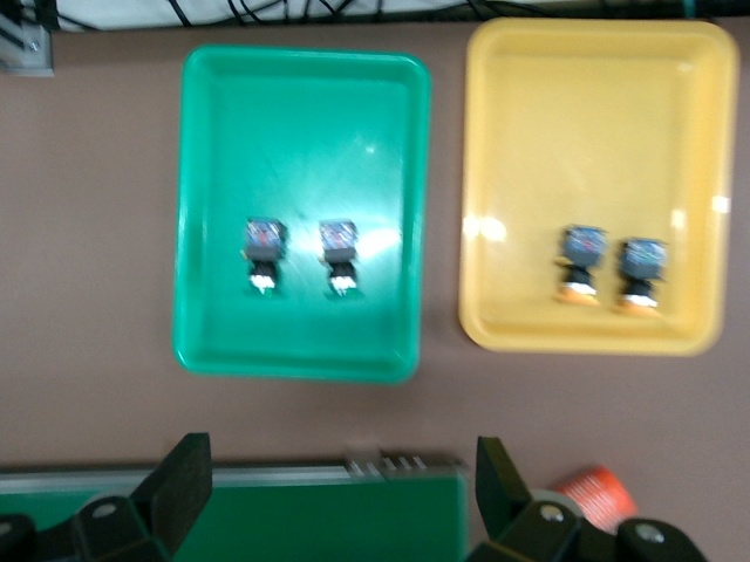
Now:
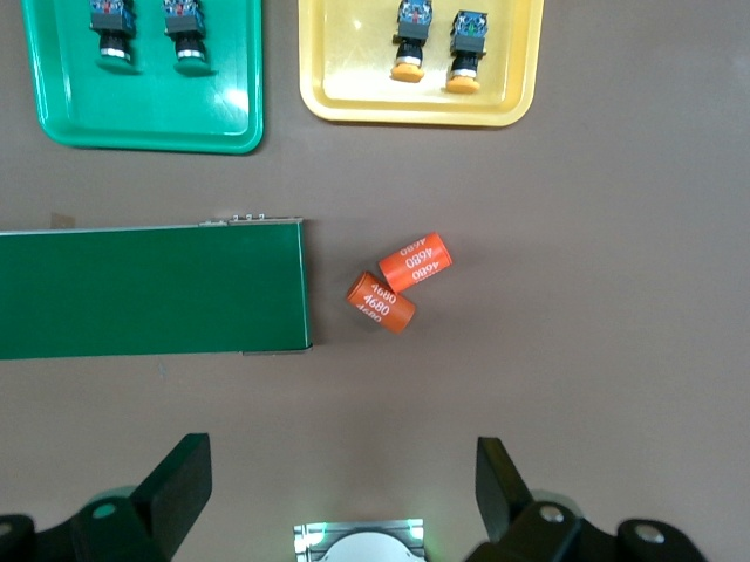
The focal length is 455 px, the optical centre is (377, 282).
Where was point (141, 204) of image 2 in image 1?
[269, 435]
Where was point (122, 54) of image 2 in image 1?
[270, 281]
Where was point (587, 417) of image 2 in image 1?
out of view
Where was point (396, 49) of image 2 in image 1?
[562, 276]
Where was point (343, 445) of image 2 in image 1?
out of view
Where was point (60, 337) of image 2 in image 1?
out of view
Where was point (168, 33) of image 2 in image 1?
[323, 262]
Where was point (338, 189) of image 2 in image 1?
[494, 420]
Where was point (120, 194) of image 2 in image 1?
[247, 425]
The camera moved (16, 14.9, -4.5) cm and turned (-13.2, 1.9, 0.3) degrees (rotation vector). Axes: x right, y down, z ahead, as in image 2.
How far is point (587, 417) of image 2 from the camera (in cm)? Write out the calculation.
Same point in image 1: out of view, so can't triangulate
Depth by eye ≈ 65.4 cm
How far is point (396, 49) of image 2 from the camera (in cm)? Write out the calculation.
Same point in image 1: (562, 276)
Lens distortion: small
Corrected for the turn = (562, 276) rotated by (13.2, -1.9, -0.3) degrees = (550, 169)
Parallax in x = 550 − 396 = 154 px
Pixels from centre = 550 − 377 = 173 px
Depth = (focal length × move right − pixels from centre × move ahead) ÷ parallax = (455 × 16 − 173 × (-4.5)) ÷ 154 = (7280 − (-778.5)) ÷ 154 = 8058.5 ÷ 154 = 52.3 cm
